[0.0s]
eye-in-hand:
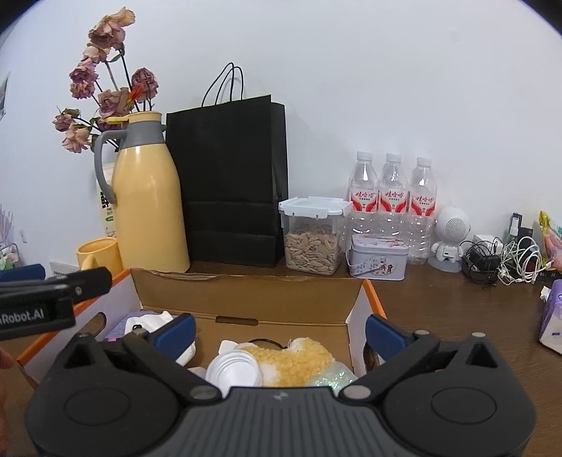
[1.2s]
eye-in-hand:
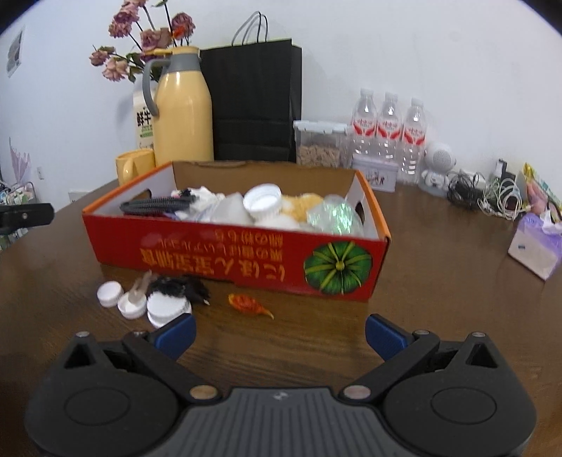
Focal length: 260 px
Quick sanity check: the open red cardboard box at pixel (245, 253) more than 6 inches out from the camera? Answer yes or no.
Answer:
Yes.
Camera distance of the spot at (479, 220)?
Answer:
~17.7 inches.
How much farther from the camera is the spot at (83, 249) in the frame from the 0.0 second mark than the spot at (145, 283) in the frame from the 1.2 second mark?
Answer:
7.7 inches.
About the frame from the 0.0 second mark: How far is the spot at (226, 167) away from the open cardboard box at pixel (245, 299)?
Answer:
~10.9 inches.
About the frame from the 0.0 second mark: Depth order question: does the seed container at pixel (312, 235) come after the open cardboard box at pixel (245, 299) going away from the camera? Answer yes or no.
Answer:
Yes.
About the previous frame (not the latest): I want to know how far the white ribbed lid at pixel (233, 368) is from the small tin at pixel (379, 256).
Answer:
~14.0 inches.
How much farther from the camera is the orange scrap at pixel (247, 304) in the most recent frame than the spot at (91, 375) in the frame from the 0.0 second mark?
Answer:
6.7 inches.
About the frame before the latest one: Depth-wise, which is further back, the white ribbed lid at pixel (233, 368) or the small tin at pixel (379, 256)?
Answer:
The small tin.
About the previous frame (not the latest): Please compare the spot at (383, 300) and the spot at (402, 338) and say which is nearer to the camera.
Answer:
The spot at (402, 338).
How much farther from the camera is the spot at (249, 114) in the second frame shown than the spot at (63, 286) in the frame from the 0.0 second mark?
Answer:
17.7 inches.
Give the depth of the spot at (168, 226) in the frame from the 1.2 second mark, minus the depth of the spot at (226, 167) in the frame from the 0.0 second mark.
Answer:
-10.1 inches.
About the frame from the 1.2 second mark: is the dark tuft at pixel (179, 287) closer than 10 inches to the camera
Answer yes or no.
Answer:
Yes.
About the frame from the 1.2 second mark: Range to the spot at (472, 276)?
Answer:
~11.1 inches.
